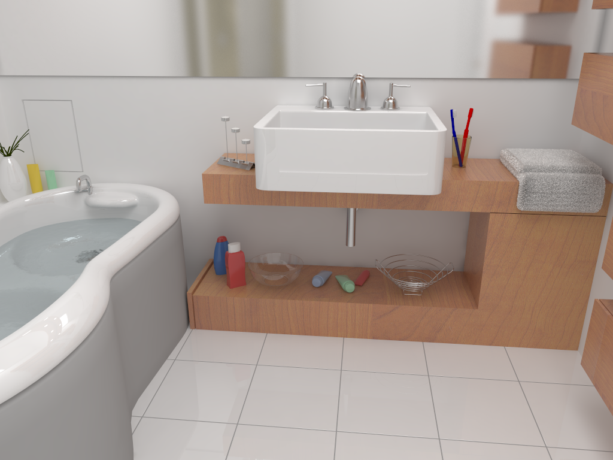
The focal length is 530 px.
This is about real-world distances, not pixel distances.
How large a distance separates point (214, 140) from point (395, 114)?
82 centimetres

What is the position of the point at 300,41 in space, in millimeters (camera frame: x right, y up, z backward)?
(-23, 778, -2188)

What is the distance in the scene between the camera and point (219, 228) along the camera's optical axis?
2.54 metres

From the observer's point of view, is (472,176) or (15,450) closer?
(15,450)

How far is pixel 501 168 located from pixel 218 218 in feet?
4.21

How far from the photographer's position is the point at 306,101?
228cm

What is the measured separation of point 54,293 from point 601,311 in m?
1.73

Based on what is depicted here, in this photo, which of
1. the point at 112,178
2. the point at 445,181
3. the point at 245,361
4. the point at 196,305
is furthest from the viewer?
the point at 112,178

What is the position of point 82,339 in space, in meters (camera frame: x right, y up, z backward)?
(-0.51, -0.25, -1.21)

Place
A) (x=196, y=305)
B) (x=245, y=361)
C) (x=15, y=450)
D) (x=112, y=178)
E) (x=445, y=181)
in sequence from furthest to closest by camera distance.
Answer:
(x=112, y=178) → (x=196, y=305) → (x=245, y=361) → (x=445, y=181) → (x=15, y=450)

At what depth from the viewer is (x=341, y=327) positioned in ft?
7.40

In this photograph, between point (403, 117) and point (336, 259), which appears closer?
point (403, 117)

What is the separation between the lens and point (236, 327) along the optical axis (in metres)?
2.31

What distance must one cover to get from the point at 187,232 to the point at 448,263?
1229 millimetres

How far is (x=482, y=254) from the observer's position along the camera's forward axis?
211 cm

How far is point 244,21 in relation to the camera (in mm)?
2185

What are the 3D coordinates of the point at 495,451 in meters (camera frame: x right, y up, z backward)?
(0.59, -0.70, -1.67)

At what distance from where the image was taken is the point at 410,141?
175 cm

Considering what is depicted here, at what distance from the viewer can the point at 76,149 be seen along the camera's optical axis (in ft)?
8.13

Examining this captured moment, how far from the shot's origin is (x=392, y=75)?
86.5 inches

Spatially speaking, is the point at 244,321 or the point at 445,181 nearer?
the point at 445,181

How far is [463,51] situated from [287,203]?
0.94 meters

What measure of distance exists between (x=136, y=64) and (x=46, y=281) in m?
1.02
